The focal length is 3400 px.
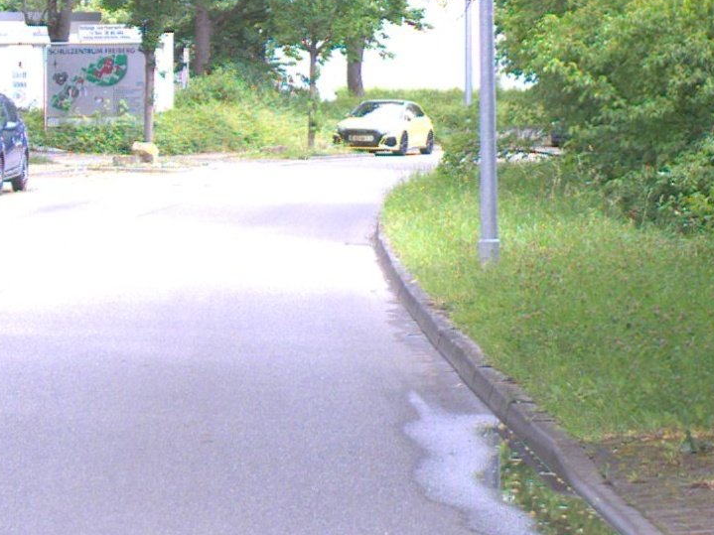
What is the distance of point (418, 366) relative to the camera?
2007 cm

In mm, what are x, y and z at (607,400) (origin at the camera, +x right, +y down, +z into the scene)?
(1185, 625, 16204)

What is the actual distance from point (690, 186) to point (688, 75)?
1074 mm

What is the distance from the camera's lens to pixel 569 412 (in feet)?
52.3

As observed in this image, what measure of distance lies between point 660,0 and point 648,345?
1515cm

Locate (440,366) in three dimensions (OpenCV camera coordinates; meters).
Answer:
(0.49, 0.58, 20.10)

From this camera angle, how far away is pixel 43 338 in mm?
21651

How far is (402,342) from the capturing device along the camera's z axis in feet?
72.9

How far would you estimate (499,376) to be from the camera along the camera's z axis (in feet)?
60.3

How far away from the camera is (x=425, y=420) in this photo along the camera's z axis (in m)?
16.9

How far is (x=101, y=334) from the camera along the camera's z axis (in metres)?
21.9

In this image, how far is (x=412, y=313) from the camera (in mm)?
25695

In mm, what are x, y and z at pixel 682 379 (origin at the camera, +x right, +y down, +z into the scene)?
(1586, 544, 16718)

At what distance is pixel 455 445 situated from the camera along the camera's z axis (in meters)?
15.6
